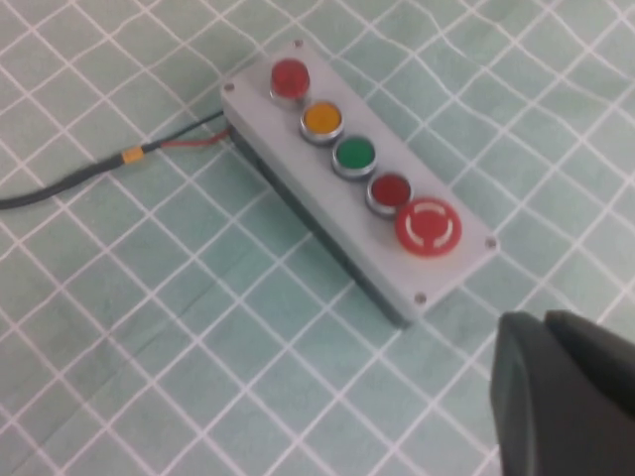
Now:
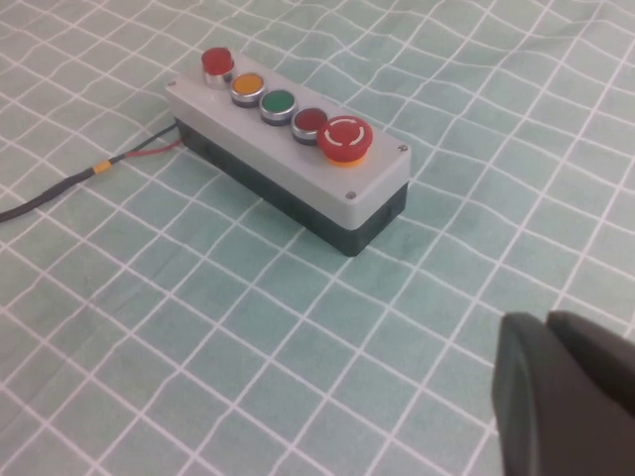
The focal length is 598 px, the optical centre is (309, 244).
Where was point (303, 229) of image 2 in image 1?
[352, 283]
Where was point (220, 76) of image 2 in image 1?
[290, 99]
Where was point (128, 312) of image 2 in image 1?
[151, 355]
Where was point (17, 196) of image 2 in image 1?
[33, 176]
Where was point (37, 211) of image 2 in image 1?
[55, 200]
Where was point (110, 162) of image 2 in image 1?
[143, 150]
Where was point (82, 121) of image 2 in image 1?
[114, 79]
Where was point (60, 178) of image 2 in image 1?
[84, 158]
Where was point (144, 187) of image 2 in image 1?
[179, 191]
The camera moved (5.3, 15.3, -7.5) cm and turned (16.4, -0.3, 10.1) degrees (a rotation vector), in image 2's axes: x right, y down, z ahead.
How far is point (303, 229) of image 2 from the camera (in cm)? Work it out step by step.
In image 1: (352, 283)
Lens distortion: small
Corrected for the turn = (352, 283) rotated by (-16.4, 0.3, -10.1) degrees = (380, 453)
Disparity in y = 453 - 229 = 224 px
Pixels from centre = 453 - 244 = 209 px
Depth = (focal length · move down - pixels from centre · move ahead) / disparity = (598 · 15.3 - 209 · (-7.5)) / 224 = (9149.4 - (-1567.5)) / 224 = 10716.9 / 224 = 47.8 cm
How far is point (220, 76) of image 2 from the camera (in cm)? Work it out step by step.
In image 1: (290, 99)
Lens distortion: small
Corrected for the turn = (290, 99) rotated by (-16.4, 0.3, -10.1) degrees = (284, 277)
Disparity in y = 277 - 76 = 201 px
Pixels from centre = 277 - 244 = 33 px
Depth = (focal length · move down - pixels from centre · move ahead) / disparity = (598 · 15.3 - 33 · (-7.5)) / 201 = (9149.4 - (-247.5)) / 201 = 9396.9 / 201 = 46.8 cm
